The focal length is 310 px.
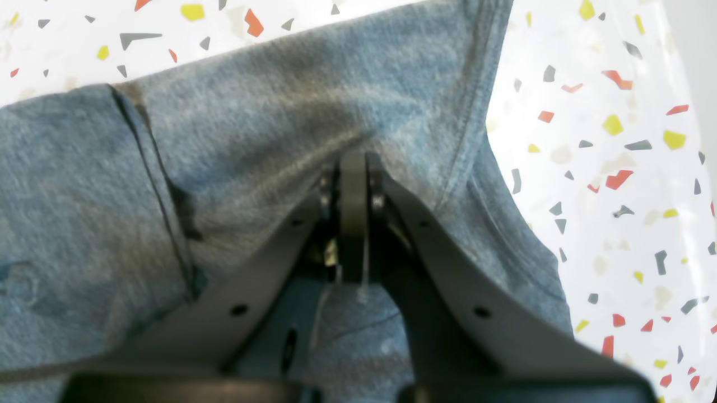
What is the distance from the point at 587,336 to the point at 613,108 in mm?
139

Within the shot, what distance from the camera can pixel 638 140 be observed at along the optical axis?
0.609 feet

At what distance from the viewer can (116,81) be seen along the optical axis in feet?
0.571

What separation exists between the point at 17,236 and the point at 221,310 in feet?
0.504

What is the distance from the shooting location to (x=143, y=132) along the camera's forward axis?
0.141 meters

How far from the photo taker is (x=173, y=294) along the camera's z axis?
14.4cm

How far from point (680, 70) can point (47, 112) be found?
34.4cm

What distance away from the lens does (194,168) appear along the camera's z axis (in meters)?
0.143

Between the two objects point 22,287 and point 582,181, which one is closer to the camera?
point 22,287

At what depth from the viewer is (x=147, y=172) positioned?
14.2 centimetres

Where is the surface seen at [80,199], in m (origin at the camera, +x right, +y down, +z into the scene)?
(-0.129, -0.001, 0.141)

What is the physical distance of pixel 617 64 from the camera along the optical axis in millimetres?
185

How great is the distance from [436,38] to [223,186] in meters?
0.126

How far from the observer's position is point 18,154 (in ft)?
0.447

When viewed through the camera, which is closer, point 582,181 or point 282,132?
point 282,132

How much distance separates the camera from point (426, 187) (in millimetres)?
151

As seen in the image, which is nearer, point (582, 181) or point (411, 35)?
point (411, 35)

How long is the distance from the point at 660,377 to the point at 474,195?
0.559 ft

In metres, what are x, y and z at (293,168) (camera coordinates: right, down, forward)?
(-0.031, -0.016, 0.149)

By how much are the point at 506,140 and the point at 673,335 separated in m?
0.159

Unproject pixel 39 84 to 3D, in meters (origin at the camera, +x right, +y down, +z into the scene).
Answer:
(-0.183, -0.067, 0.172)
